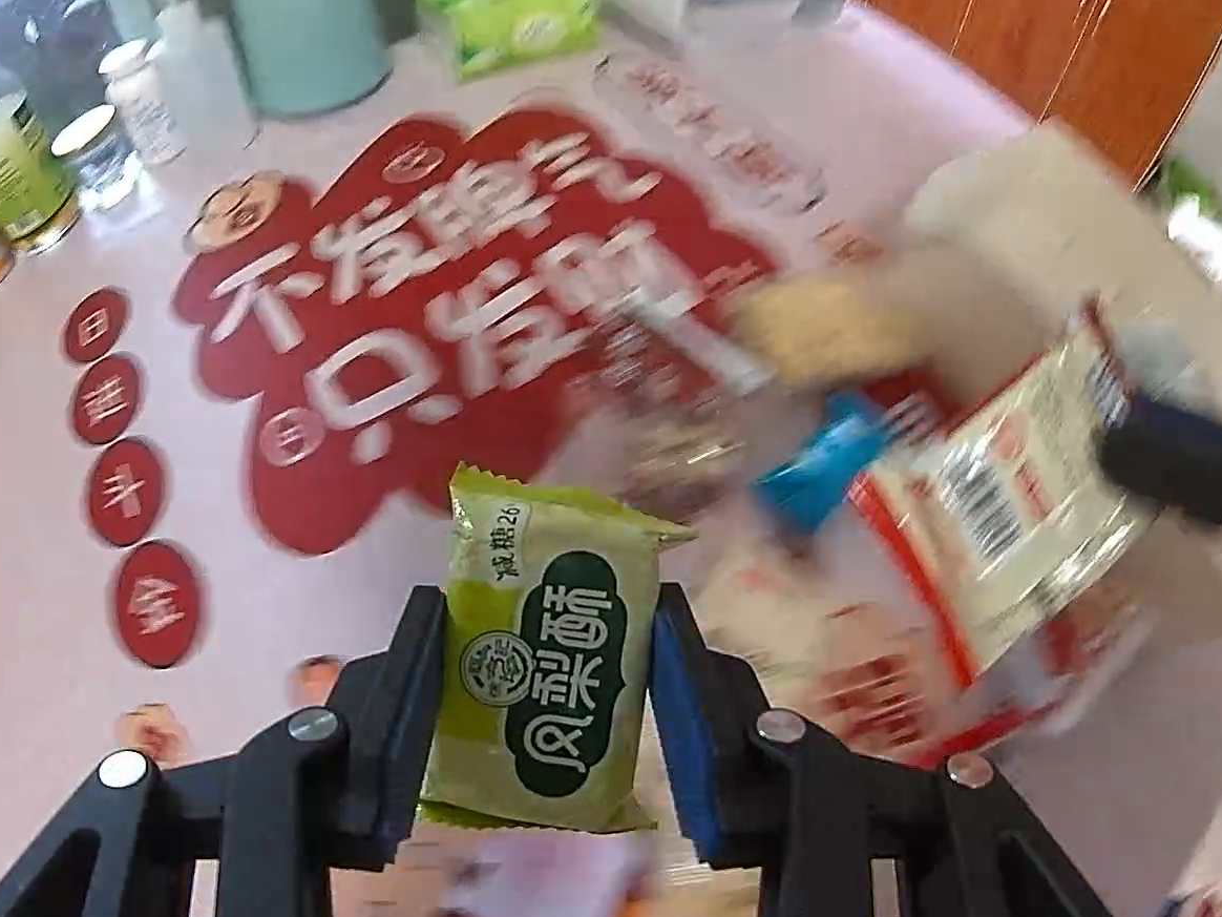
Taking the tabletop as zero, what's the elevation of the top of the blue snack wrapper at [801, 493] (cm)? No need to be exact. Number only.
2
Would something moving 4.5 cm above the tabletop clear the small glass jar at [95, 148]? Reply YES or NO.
NO.
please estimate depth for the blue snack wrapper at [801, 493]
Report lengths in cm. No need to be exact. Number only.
27
